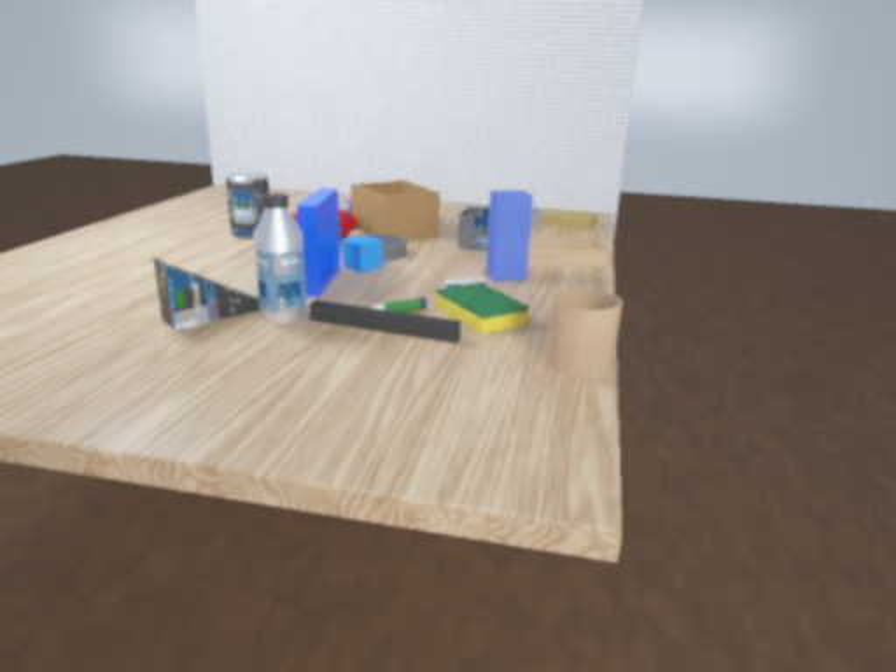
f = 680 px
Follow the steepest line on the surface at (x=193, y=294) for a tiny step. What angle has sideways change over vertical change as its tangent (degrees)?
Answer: approximately 0°
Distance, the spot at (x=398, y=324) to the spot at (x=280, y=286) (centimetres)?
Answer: approximately 15.1 centimetres
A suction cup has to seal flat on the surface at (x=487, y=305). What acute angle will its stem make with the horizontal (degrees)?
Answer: approximately 89°
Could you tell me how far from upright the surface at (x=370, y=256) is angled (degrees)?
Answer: approximately 0°
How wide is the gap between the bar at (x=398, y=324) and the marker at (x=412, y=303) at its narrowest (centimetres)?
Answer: approximately 0.9 centimetres
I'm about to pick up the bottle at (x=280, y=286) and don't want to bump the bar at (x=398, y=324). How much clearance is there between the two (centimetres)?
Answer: approximately 1.0 centimetres
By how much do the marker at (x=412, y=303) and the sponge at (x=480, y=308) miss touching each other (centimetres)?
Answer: approximately 1.5 centimetres
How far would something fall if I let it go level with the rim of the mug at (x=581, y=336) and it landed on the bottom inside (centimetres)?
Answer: approximately 7.5 centimetres
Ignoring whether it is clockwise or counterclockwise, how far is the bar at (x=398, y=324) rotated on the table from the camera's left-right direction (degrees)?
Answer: approximately 18°
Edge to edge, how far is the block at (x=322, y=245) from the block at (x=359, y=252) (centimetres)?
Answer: approximately 1.1 centimetres
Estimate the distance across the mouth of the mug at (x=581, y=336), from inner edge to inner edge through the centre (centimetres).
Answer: approximately 6.9 centimetres
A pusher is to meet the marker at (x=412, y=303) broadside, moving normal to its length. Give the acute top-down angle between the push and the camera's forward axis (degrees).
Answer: approximately 28°
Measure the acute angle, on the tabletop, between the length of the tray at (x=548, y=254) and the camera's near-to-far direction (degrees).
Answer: approximately 82°
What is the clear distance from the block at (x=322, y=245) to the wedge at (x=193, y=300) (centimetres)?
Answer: approximately 4.8 centimetres
